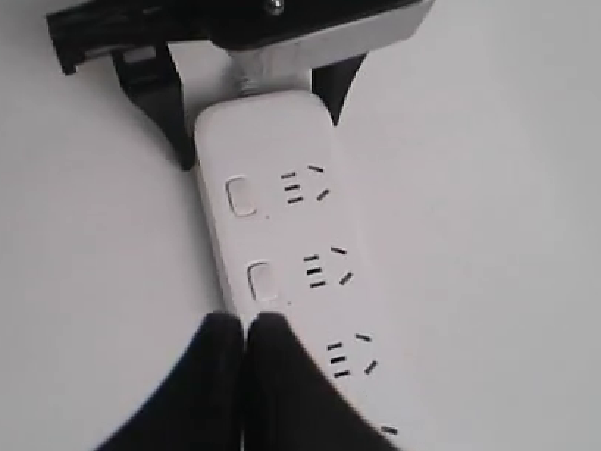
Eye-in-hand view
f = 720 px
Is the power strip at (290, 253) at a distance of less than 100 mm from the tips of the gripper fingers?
Nope.
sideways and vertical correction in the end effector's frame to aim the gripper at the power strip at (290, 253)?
Right: 27 mm and down: 68 mm.
